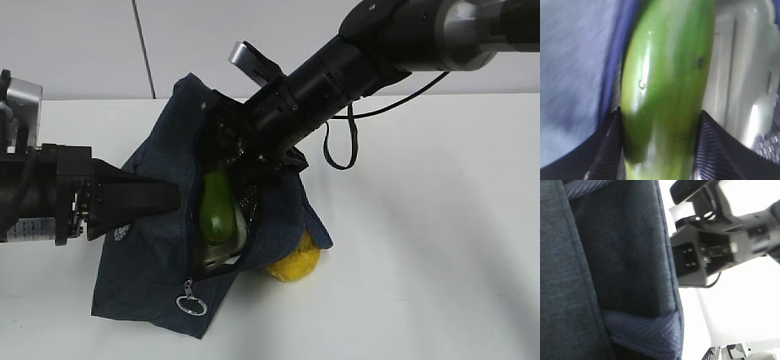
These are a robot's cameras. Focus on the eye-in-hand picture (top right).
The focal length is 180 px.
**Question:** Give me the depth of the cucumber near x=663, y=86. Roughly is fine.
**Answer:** About 0.09 m

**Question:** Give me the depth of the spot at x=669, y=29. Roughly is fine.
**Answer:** About 0.08 m

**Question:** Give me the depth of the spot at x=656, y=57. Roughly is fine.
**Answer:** About 0.08 m

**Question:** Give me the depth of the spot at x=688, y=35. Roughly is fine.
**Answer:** About 0.08 m

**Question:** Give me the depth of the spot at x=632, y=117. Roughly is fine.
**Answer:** About 0.10 m

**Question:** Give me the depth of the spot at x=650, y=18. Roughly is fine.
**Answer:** About 0.08 m

